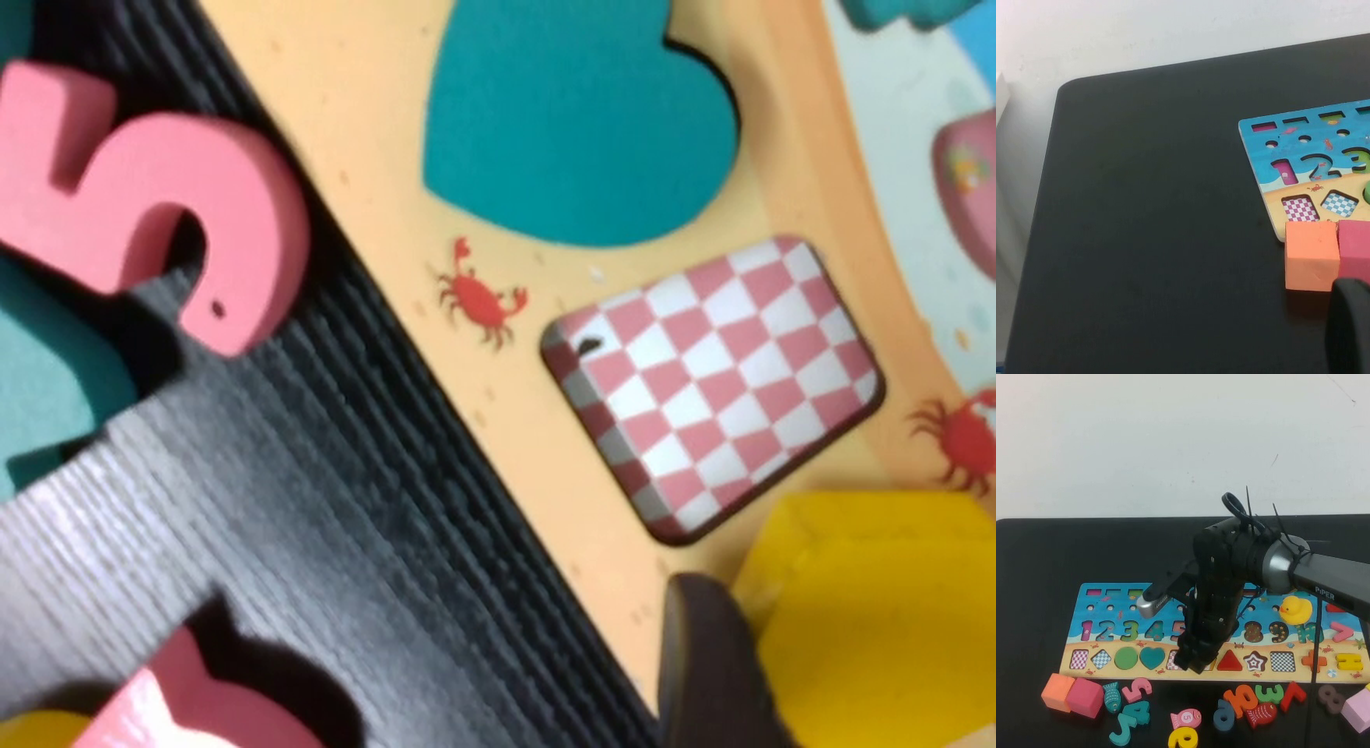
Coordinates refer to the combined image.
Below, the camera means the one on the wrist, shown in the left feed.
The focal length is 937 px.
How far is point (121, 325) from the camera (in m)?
0.128
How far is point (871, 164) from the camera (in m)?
0.104
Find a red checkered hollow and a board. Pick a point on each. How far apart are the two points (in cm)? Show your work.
Red checkered hollow: at (718, 384), depth ≈ 11.7 cm
Board: at (389, 265), depth ≈ 11.5 cm
Offset in the image plane ≈ 4.3 cm
Depth offset = 11.7 − 11.5 = 0.2 cm
Distance = √(offset in the image plane² + depth offset²) = √(4.3² + 0.2²) = 4.3 cm
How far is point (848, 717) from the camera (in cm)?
11.5
